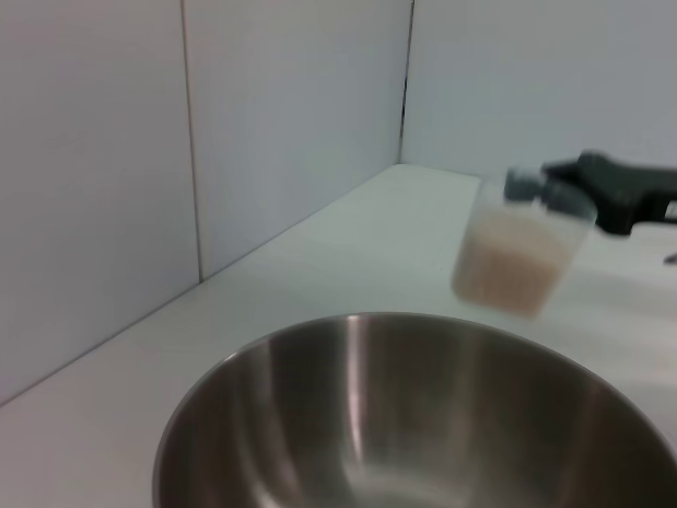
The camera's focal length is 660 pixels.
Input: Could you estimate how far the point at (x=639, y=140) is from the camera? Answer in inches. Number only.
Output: 29.1
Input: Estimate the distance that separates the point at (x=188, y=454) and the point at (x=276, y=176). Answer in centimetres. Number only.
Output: 38.1
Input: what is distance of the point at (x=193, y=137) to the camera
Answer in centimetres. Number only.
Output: 53.0
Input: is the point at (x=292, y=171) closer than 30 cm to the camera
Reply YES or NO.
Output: NO
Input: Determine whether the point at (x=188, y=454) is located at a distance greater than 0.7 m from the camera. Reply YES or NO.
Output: NO
